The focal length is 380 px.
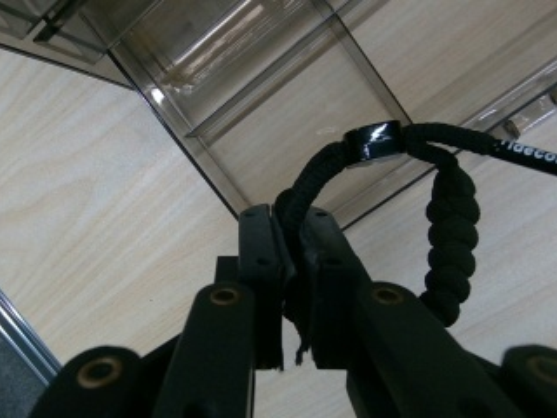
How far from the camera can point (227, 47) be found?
0.162 m

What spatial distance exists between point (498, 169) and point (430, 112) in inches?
1.46

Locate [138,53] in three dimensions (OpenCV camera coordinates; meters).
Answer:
(-0.063, -0.070, 0.165)

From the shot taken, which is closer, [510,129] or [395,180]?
[510,129]

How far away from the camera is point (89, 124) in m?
0.173

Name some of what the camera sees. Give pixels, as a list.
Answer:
- glossy black clasp (371, 140)

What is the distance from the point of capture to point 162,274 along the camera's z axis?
0.183 m

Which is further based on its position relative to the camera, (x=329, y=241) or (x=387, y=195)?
(x=387, y=195)

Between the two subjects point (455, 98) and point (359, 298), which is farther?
point (455, 98)

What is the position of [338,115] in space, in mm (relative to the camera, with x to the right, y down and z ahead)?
(25, -40, 164)

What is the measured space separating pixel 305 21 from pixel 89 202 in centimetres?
13.0

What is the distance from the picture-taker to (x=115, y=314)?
0.189 metres

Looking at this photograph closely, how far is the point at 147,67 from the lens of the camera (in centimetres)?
16.6

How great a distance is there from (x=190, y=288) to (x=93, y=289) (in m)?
0.052

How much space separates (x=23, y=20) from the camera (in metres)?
0.091

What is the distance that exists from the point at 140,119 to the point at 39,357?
1002 mm

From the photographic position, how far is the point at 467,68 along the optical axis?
157mm

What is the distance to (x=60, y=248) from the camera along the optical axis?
186mm
